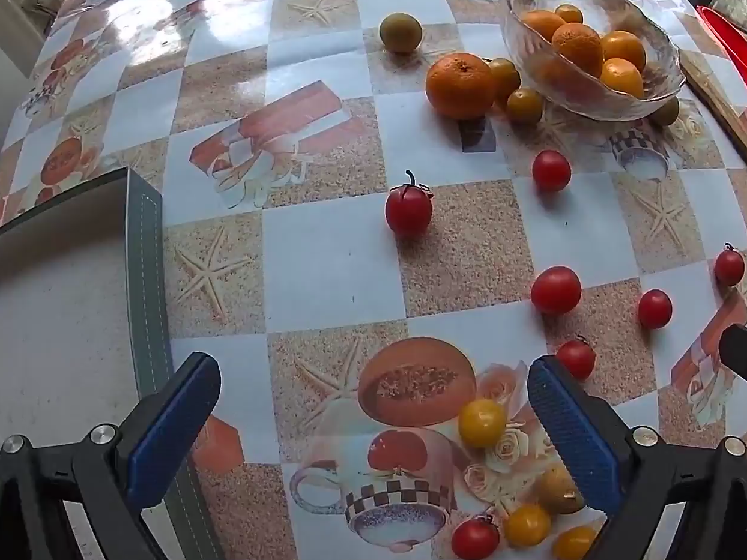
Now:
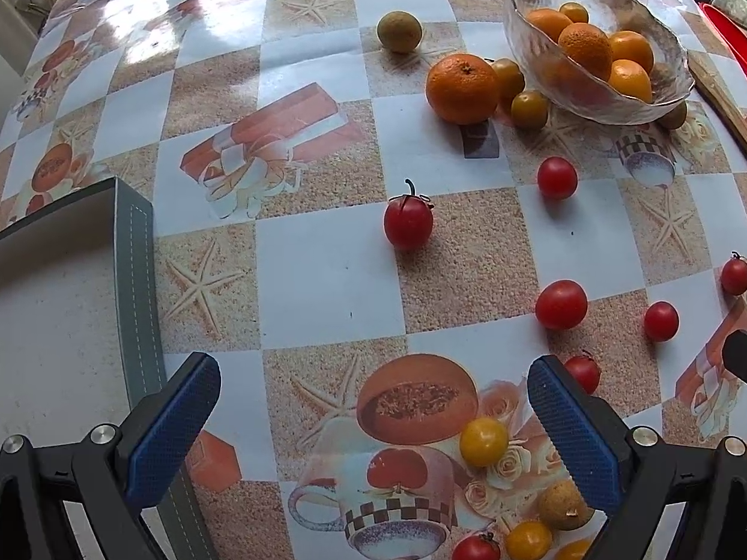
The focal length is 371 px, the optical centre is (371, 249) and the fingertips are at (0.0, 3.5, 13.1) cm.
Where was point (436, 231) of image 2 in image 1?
[435, 219]
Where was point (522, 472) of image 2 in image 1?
[520, 455]
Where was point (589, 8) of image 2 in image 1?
[583, 9]
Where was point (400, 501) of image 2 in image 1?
[400, 483]
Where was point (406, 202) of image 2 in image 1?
[406, 191]
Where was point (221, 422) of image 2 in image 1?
[225, 405]
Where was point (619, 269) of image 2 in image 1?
[613, 258]
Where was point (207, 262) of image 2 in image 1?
[215, 250]
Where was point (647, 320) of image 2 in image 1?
[640, 308]
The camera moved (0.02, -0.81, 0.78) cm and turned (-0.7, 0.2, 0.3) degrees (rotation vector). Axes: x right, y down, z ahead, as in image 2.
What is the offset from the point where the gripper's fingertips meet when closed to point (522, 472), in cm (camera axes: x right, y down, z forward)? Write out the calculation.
Same point in image 1: (520, 455)
Lens distortion: too large to triangulate
Depth ≈ 13.9 cm
Right of the camera ≈ 7.0 cm
Down from the camera ≈ 10.3 cm
From the fingertips = (right, down, depth) - fingertips = (7.0, 10.3, 13.9) - (0.0, 3.5, 13.1) = (7.0, 6.8, 0.8) cm
Would closing now pinch that exact spot? no
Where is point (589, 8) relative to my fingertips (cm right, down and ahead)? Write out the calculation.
Same point in image 1: (583, 9)
Lens distortion: too large to triangulate
Depth ≈ 19.0 cm
Right of the camera ≈ 15.6 cm
Down from the camera ≈ -17.4 cm
From the fingertips = (right, down, depth) - fingertips = (15.6, -17.4, 19.0) - (0.0, 3.5, 13.1) = (15.6, -20.9, 5.9) cm
Would closing now pinch that exact spot? no
